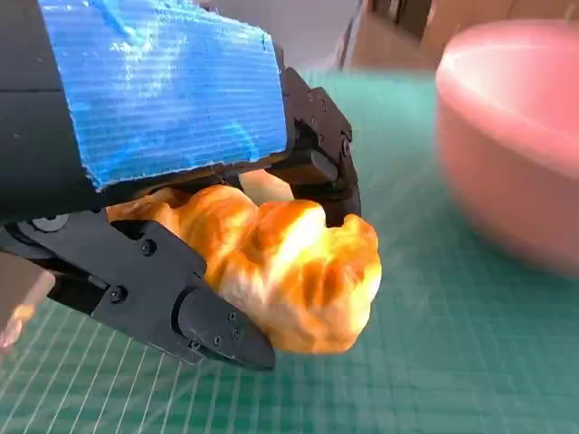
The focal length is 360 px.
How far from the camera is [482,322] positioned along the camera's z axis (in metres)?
0.190

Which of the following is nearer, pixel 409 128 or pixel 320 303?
pixel 320 303

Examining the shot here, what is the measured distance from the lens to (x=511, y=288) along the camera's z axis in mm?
207

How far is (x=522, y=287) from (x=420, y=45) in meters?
2.775

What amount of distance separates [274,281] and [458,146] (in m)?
0.130

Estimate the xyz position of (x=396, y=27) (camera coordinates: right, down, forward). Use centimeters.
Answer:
(84.9, -150.4, 275.9)

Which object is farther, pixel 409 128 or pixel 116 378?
pixel 409 128

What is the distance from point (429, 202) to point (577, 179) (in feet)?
0.404

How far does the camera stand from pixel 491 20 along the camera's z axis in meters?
1.873

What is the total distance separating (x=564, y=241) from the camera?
0.167m

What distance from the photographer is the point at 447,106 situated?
186 millimetres

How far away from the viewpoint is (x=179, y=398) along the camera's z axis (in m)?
0.158

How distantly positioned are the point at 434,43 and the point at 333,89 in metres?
2.357

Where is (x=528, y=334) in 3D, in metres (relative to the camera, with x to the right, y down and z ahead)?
(0.127, 0.061, 0.185)

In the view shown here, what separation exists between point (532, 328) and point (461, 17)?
2.422m

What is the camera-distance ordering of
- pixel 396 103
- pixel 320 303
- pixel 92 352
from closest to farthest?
1. pixel 320 303
2. pixel 92 352
3. pixel 396 103

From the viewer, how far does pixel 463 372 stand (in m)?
0.170

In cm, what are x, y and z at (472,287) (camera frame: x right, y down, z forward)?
(10.8, 4.0, 20.7)

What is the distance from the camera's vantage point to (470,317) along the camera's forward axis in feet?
0.631

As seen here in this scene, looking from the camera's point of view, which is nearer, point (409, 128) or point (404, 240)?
point (404, 240)

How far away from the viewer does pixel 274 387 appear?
163mm

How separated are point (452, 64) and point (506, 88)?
0.247ft

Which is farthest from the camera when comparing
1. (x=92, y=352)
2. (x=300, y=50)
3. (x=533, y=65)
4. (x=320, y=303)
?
(x=300, y=50)
